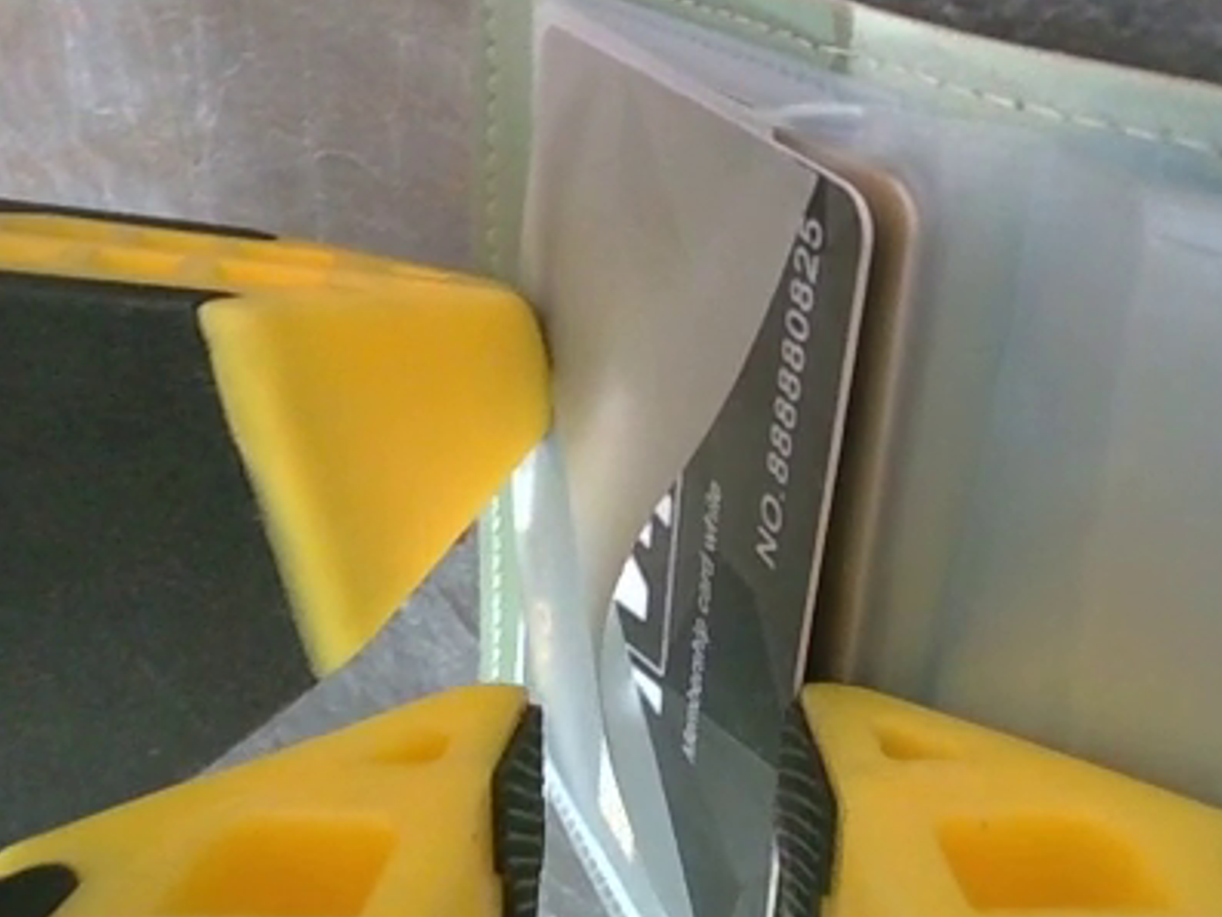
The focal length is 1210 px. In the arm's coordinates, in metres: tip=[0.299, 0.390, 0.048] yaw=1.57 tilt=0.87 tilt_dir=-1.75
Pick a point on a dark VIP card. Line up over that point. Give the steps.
Dark VIP card: at (718, 583)
Going straight down, the gripper lands at: (782, 666)
Offset right in the picture ~ -0.008 m
Offset up in the picture ~ 0.004 m
Picture right, in the arm's axes = (cos(yaw), sin(yaw)) = (cos(1.57), sin(1.57)) = (0.001, 1.000)
Picture up, in the arm's axes = (-sin(yaw), cos(yaw)) = (-1.000, 0.001)
Move = offset right * picture right + offset up * picture up = -0.008 * (0.001, 1.000) + 0.004 * (-1.000, 0.001) = (-0.004, -0.008) m
Target = tip + move = (0.299, 0.390) + (-0.004, -0.008) = (0.295, 0.382) m
Distance to move = sqrt((-0.004)**2 + (-0.008)**2) = 0.009 m
Lined up already (within 0.02 m)? 0.009 < 0.02, so yes
